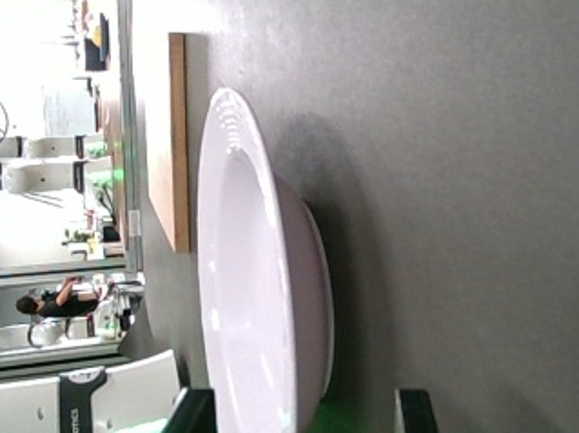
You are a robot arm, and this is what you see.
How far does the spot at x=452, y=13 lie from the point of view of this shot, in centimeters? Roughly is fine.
Depth: 20cm.
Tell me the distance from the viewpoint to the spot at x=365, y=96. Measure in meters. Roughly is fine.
Close to 0.27m.
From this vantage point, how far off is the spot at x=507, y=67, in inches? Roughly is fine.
Estimated at 7in.
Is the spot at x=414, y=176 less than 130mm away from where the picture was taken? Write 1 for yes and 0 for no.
0
